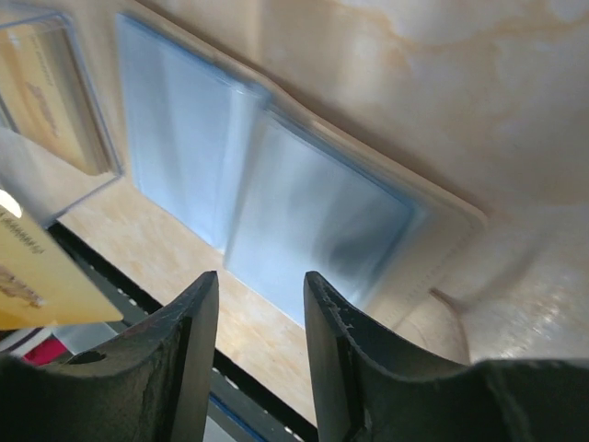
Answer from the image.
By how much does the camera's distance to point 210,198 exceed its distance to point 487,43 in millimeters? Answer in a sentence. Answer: It's 83 mm deeper.
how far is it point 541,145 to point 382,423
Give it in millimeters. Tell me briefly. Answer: Just about 77 mm.
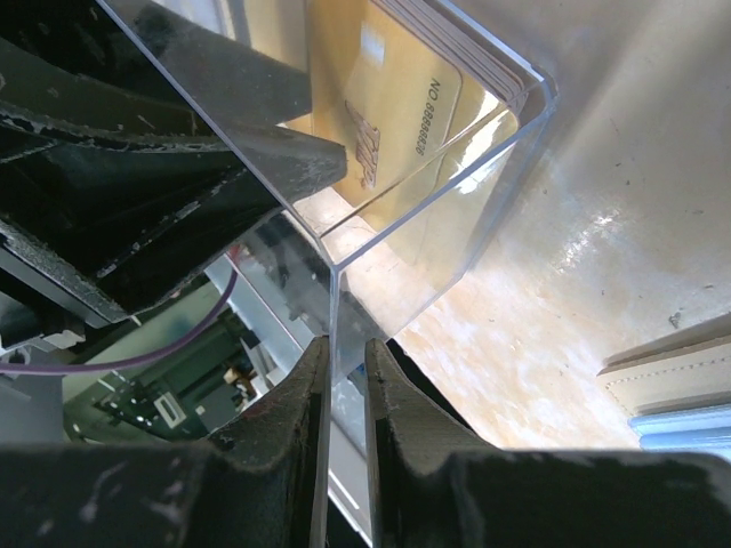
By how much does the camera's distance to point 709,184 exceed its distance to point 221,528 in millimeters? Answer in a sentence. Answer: It's 50 mm deeper.
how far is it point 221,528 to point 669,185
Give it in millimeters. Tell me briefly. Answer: Just about 98 mm.
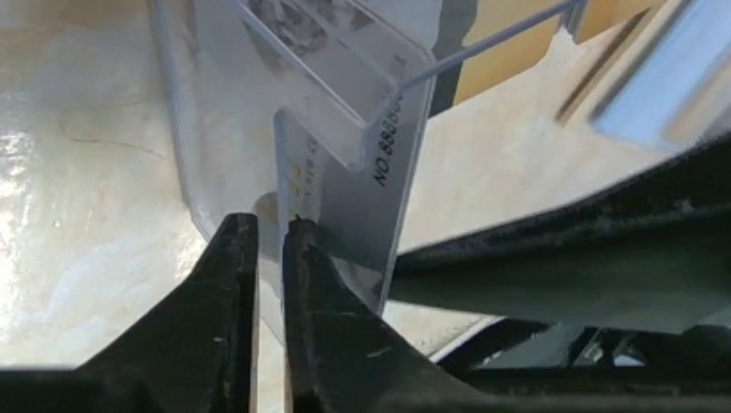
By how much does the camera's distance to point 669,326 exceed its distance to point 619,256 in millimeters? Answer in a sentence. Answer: It's 26 mm deeper.
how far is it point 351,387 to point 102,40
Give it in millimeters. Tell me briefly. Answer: Just about 90 mm.
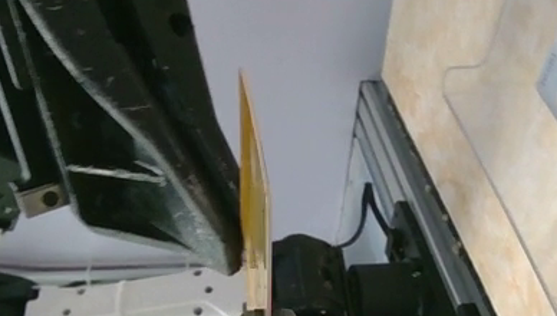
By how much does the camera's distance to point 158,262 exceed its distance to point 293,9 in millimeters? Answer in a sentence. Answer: It's 130 mm deeper.
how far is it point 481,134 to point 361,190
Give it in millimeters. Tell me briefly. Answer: Just about 350 mm.
